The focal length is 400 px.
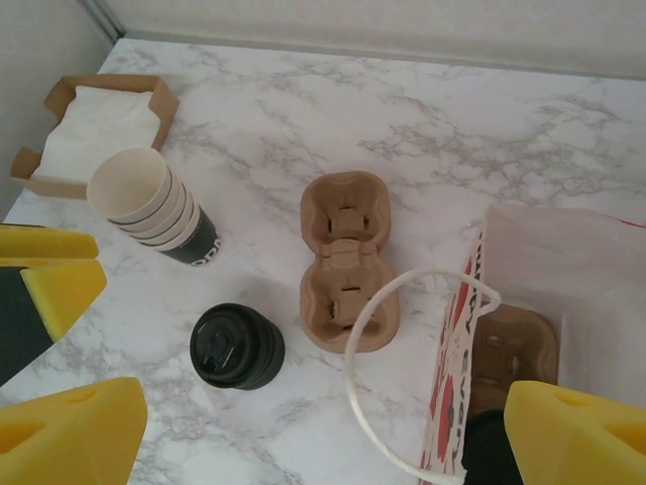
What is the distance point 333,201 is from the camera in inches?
20.15

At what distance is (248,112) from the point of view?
65.0 cm

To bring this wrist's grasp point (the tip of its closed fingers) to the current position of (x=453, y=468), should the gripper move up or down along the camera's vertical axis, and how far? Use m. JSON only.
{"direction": "down", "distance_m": 0.078}

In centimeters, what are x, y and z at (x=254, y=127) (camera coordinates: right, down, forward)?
(-10.9, -18.9, 63.5)

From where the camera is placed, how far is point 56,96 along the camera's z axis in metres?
0.683

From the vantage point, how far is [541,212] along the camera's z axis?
0.227 m

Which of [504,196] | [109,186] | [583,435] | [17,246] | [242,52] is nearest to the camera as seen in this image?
[583,435]

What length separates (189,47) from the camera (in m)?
0.743

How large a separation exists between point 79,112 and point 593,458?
83.3cm

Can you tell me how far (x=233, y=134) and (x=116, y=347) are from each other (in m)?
0.358

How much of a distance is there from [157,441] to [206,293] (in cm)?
18.6

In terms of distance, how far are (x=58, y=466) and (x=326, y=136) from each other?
574 millimetres

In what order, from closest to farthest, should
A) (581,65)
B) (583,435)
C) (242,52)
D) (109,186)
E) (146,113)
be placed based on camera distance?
(583,435), (109,186), (581,65), (146,113), (242,52)

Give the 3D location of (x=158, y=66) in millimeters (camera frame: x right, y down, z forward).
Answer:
(-307, -337, 739)

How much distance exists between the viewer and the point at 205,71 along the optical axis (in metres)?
0.709

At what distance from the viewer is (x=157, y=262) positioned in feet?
1.871

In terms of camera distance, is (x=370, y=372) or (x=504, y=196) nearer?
(x=370, y=372)

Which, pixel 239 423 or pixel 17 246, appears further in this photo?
pixel 239 423

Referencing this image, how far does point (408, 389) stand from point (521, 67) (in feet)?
1.621

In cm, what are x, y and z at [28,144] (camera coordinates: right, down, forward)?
(-53.4, -18.3, 71.4)

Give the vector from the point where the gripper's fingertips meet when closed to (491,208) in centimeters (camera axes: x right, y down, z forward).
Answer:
(9.7, -5.8, 13.7)

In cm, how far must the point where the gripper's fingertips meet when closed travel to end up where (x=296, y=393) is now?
39.7

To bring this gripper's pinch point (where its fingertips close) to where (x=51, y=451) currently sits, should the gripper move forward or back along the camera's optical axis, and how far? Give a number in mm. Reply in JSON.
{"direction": "back", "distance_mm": 29}

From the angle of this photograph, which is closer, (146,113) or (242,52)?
(146,113)

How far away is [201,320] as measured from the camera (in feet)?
1.416

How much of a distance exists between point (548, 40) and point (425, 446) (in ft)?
1.823

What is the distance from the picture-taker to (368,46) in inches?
25.91
